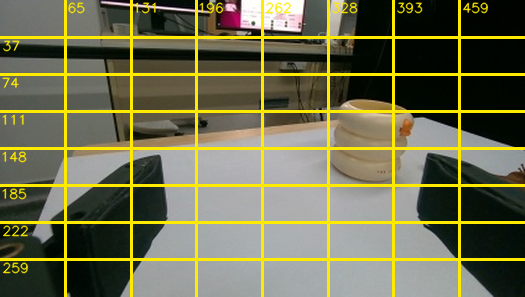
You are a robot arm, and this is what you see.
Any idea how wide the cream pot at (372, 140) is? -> 9.8 cm
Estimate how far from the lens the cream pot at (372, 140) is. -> 35.6 cm
